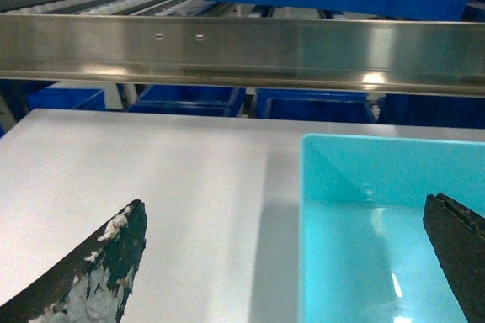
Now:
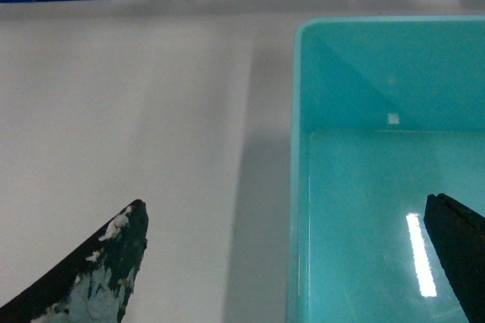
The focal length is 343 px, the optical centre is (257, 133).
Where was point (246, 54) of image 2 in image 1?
[265, 155]
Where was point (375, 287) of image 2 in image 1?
[349, 289]
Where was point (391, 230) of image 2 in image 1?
[358, 259]
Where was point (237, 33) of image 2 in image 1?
[258, 142]
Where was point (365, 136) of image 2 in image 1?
[342, 207]
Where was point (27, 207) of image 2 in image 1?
hidden
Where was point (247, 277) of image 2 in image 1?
[271, 283]
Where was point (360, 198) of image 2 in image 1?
[339, 241]
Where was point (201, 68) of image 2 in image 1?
[236, 162]
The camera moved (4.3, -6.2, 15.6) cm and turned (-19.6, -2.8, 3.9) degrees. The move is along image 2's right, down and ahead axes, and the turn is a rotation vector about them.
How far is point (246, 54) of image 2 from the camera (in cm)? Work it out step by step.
Same point in image 1: (265, 155)
Lens distortion: small
Without the rotation = (265, 155) rotated by (19.6, 2.8, -3.9) degrees = (280, 34)
Disparity in x = 280 - 246 = 34 px
Pixels from centre = 280 - 257 = 23 px
Depth = (focal length * move right - pixels from centre * move ahead) / disparity = (343 * 4.3 - 23 * 15.6) / 34 = (1474.9 - 358.8) / 34 = 1116.1 / 34 = 32.8 cm
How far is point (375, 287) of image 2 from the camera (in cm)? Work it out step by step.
Same point in image 1: (349, 289)
Lens distortion: small
Without the rotation = (349, 289) rotated by (19.6, 2.8, -3.9) degrees = (365, 157)
Disparity in y = 157 - 287 = -130 px
Pixels from centre = 157 - 133 = 24 px
Depth = (focal length * move down - pixels from centre * move ahead) / disparity = (343 * (-6.2) - 24 * 15.6) / (-130) = (-2126.6 - 374.4) / (-130) = -2501 / (-130) = 19.2 cm
